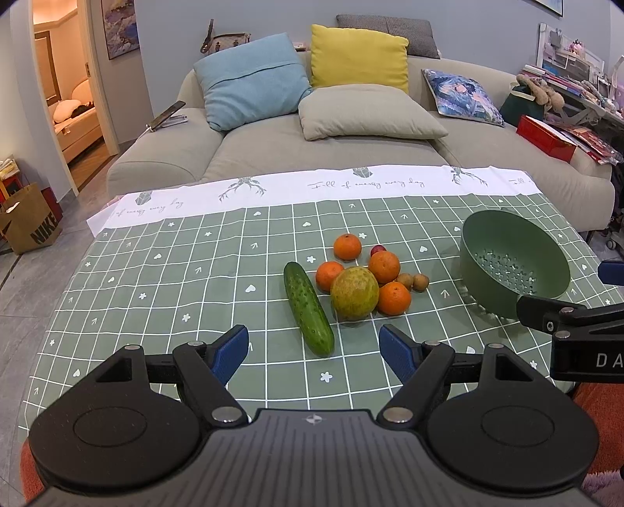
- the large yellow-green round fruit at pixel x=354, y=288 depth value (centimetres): 35
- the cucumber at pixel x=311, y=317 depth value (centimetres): 35
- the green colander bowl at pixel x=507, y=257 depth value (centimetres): 44
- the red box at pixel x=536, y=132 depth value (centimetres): 86
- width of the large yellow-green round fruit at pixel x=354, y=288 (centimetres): 6
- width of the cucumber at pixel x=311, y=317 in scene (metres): 0.04
